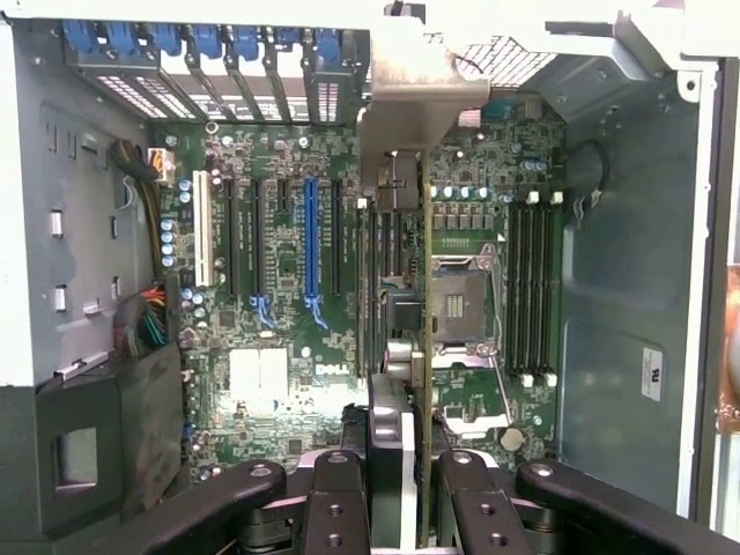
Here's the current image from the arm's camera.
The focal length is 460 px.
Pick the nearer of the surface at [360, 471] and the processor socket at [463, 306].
The surface at [360, 471] is the nearer one.

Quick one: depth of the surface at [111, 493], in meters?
Roughly 0.239 meters.

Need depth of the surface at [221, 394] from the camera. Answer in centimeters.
About 35.9 centimeters from the camera.

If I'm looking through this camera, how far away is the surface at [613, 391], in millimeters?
The depth is 309 millimeters.

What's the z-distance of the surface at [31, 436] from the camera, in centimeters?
Somewhere near 20.7 centimeters.

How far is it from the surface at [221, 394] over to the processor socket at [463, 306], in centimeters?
About 20.5 centimeters apart.

